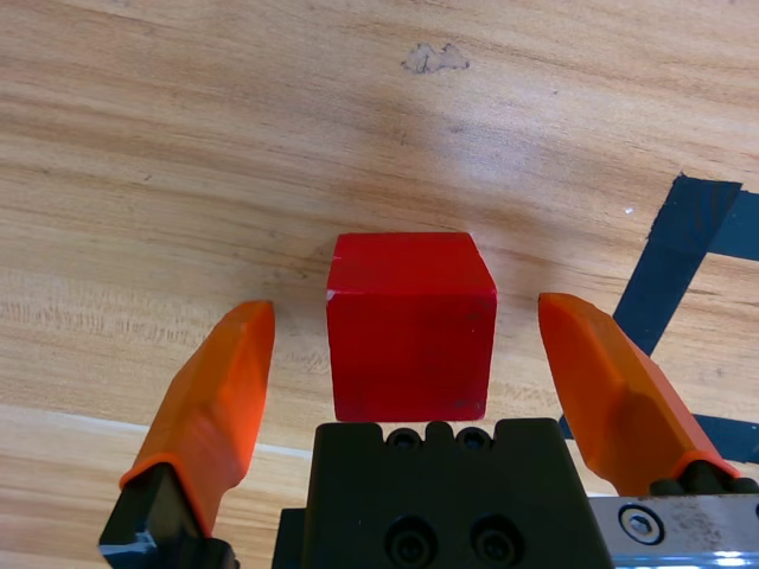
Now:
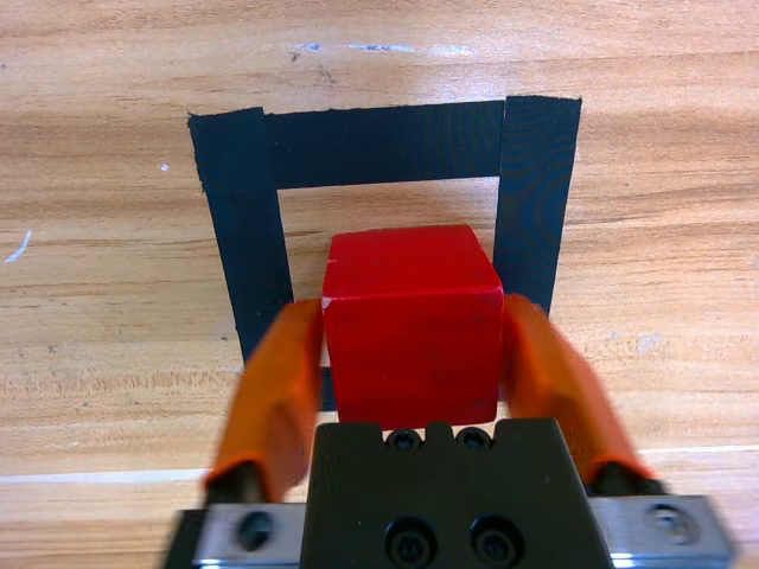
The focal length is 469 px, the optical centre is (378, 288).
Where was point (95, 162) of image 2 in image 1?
[573, 191]
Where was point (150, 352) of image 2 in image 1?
[500, 362]
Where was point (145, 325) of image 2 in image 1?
[514, 338]
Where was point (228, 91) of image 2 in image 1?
[723, 164]
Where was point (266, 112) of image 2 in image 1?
[741, 188]
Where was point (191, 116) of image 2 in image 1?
[679, 175]
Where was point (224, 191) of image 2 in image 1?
[663, 242]
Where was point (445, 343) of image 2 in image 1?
moved
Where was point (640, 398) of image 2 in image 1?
out of view
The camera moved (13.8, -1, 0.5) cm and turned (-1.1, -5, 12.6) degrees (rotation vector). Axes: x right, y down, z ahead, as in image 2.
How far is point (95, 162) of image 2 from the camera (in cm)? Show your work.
In image 1: (573, 191)
Lens distortion: small
Corrected for the turn = (573, 191) rotated by (1.1, 5, -12.6) degrees = (595, 131)
Parallax in x = 595 - 95 = 500 px
Pixels from centre = 595 - 378 = 217 px
Depth = (focal length · move right - pixels from centre · move ahead) / parallax = (469 · 13.8 - 217 · 0.5) / 500 = (6472.2 - 108.5) / 500 = 6363.7 / 500 = 12.7 cm
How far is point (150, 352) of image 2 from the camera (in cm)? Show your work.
In image 1: (500, 362)
Lens distortion: small
Corrected for the turn = (500, 362) rotated by (1.1, 5, -12.6) degrees = (557, 321)
Parallax in x = 557 - 150 = 407 px
Pixels from centre = 557 - 378 = 179 px
Depth = (focal length · move right - pixels from centre · move ahead) / parallax = (469 · 13.8 - 179 · 0.5) / 407 = (6472.2 - 89.5) / 407 = 6382.7 / 407 = 15.7 cm
